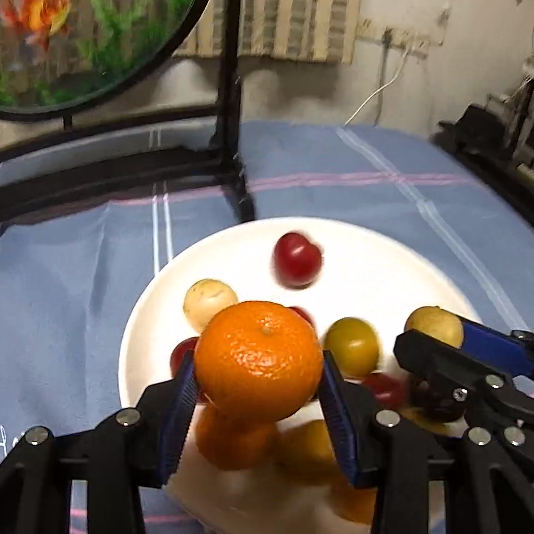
Prompt: If this photo were rotated 90 degrees counterclockwise, would the tan round fruit at (x=433, y=322) be below or above the bigger orange at (x=257, y=359)?
Response: above

Prompt: After a 180-degree roll of the camera about its lens axis, is the bigger orange at (x=257, y=359) pictured to the right or left of the tan round fruit at (x=433, y=322)?
Response: right

